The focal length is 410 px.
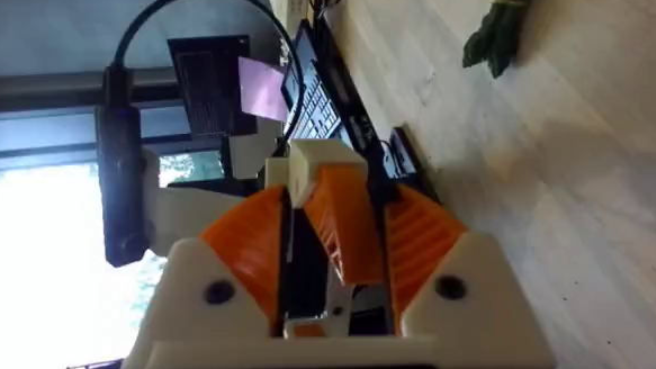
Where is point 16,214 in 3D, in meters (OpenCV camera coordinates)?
(-2.443, 0.234, 3.200)

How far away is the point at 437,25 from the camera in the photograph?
0.431 m

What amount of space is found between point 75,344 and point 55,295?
0.402 metres

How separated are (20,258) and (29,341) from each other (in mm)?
627

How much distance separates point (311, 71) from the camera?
2.600ft

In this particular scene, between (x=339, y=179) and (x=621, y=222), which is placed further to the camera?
(x=621, y=222)

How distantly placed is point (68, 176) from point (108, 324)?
1301 millimetres

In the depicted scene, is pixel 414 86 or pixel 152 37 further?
pixel 152 37

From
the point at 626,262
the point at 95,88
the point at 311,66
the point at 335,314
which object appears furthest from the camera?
the point at 95,88

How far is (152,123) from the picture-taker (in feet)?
10.969

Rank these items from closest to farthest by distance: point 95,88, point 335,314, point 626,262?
point 626,262 → point 335,314 → point 95,88

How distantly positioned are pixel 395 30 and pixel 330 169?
39.0cm

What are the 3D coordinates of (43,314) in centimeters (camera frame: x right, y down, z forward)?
(-204.2, 93.4, 293.4)

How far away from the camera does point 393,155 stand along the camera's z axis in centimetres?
54.8

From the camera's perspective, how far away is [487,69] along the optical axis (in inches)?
13.95

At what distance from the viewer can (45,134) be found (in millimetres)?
3313

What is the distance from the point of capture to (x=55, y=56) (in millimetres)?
3036

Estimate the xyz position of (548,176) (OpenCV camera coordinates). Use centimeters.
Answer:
(15.7, -0.6, 29.4)

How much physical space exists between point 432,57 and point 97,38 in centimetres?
324.3

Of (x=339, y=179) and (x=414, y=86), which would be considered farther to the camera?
(x=414, y=86)

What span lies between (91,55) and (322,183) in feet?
11.558

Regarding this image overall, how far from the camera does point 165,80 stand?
125.89 inches

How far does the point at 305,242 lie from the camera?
0.929 feet
